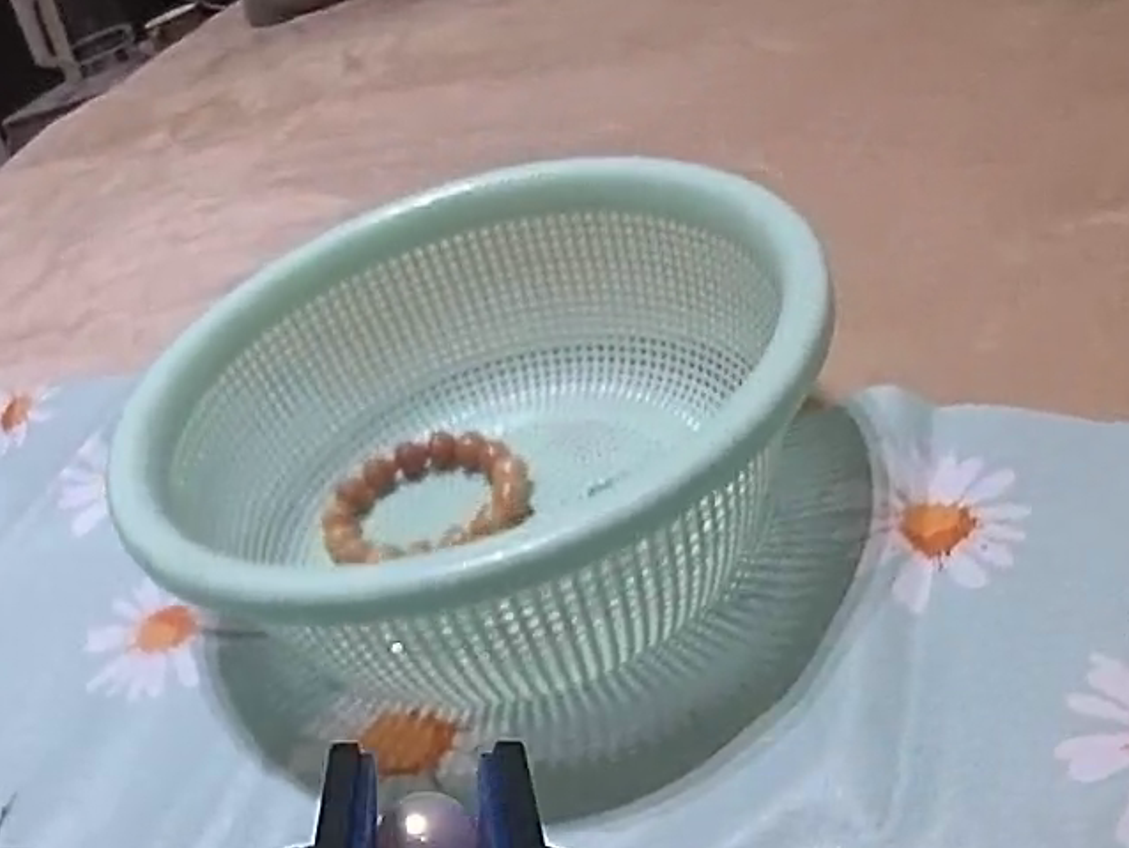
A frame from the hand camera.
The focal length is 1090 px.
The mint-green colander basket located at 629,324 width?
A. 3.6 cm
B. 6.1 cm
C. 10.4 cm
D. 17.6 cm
D.
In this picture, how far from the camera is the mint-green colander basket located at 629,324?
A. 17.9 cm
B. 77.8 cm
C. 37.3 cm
C.
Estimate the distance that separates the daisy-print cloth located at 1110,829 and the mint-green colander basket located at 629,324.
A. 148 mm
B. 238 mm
B.
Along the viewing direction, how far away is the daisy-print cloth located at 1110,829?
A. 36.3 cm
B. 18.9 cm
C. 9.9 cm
B.
